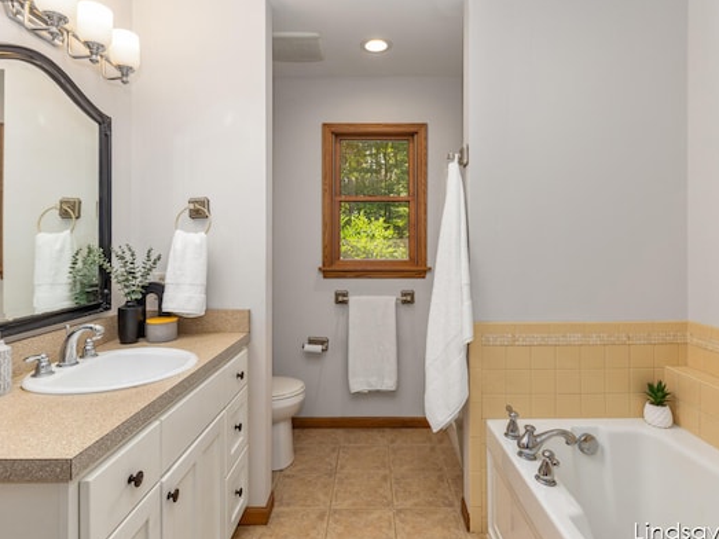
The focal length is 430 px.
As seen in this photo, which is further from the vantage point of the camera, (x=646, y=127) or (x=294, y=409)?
(x=294, y=409)

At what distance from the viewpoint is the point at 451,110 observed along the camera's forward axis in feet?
9.68

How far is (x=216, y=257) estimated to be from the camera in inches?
77.8

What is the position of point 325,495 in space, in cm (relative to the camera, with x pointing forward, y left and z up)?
(219, 17, -114)

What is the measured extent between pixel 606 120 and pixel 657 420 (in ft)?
4.25

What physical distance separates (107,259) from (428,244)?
6.16ft

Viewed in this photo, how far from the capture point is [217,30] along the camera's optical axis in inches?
77.7

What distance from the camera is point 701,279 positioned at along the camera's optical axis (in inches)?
70.9

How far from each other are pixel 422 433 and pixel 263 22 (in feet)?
8.41

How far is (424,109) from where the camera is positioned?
2950 mm

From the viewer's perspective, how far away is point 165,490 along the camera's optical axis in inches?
47.3

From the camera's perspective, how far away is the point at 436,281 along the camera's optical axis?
194 cm

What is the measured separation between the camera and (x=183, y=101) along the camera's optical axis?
6.52 feet

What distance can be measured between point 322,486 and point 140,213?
64.1 inches

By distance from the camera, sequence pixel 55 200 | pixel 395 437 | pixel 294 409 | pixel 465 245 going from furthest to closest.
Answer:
1. pixel 395 437
2. pixel 294 409
3. pixel 465 245
4. pixel 55 200

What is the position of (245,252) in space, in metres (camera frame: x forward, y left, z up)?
(1.98, 0.52, 0.08)

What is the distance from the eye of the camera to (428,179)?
295cm

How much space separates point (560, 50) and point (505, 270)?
3.27 ft

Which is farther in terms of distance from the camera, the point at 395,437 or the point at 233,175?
the point at 395,437

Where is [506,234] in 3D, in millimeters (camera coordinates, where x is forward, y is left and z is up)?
(1894, -651, 156)

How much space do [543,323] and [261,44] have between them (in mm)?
1782

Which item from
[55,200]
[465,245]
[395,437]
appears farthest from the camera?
[395,437]

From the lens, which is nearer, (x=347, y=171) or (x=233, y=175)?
(x=233, y=175)
